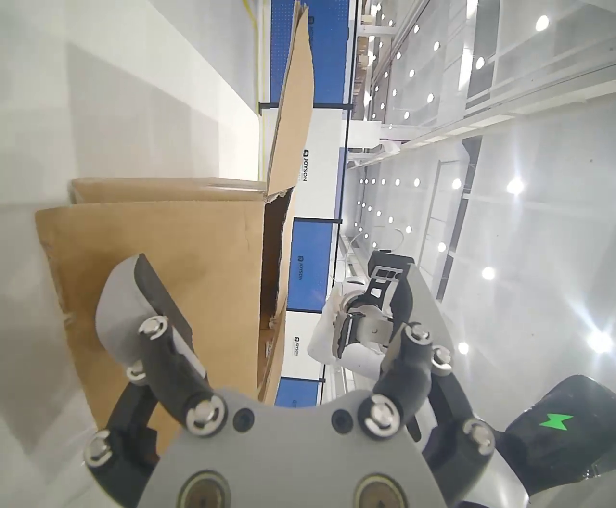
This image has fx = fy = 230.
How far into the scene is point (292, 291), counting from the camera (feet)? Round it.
12

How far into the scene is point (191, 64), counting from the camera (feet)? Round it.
1

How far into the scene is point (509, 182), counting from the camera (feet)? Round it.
12

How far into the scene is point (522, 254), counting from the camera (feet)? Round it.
11

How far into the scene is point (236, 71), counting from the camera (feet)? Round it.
7

